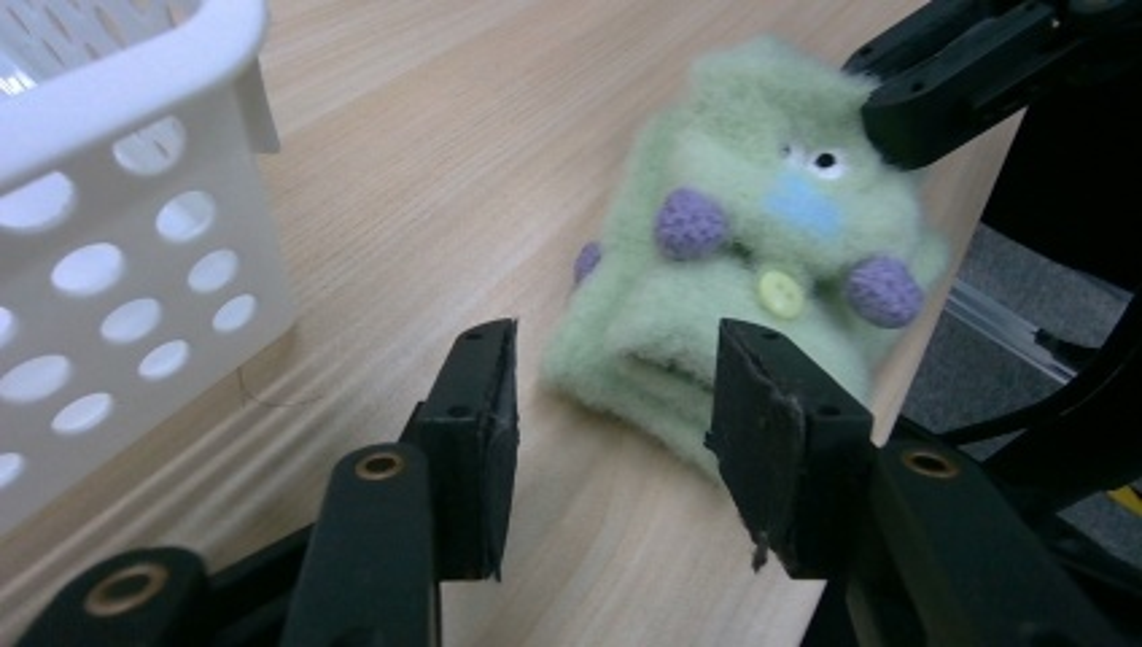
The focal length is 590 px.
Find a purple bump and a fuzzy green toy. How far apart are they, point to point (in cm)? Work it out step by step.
Purple bump: pixel (882, 289), depth ~ 12.5 cm
Fuzzy green toy: pixel (766, 233), depth ~ 12.1 cm
Gap across the image ~ 2.9 cm
Depth gap = 12.5 - 12.1 = 0.4 cm
Straight-line distance = sqrt(gap across the image**2 + depth gap**2) = sqrt(2.9**2 + 0.4**2) = 2.9 cm
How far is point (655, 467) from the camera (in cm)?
14.4
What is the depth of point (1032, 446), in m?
0.403
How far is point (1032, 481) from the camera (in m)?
0.406
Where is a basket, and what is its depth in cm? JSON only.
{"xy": [144, 284], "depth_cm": 9.3}
